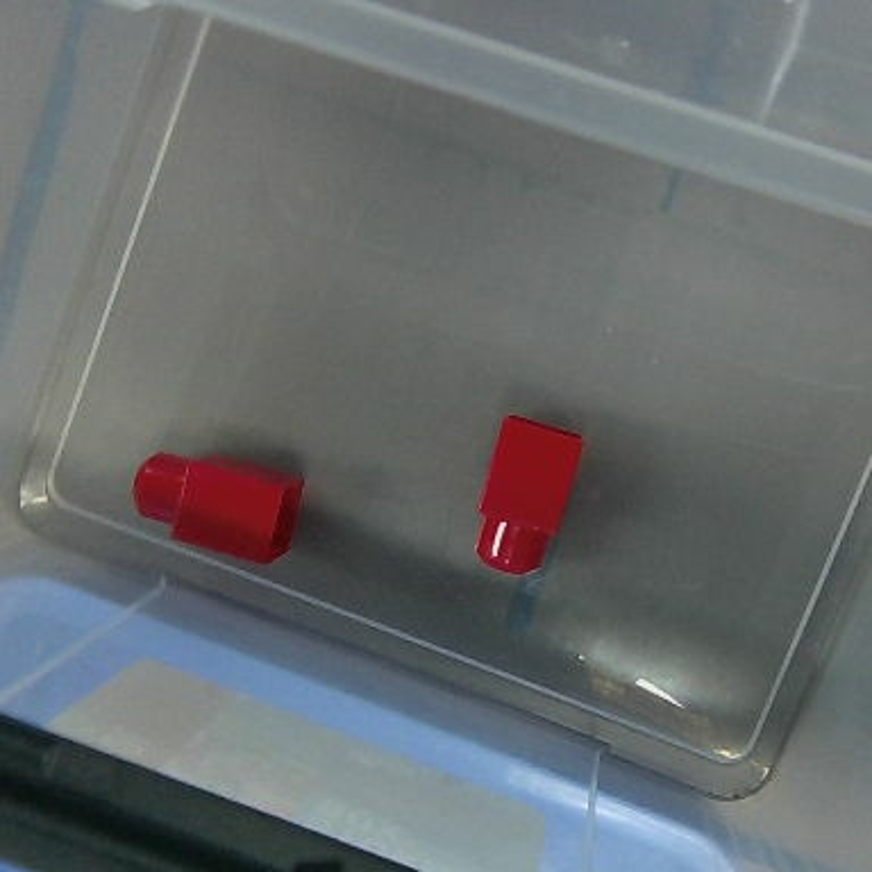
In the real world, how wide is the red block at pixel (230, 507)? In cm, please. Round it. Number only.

3

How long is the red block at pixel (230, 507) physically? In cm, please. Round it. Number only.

6

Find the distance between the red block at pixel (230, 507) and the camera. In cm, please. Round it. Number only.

39

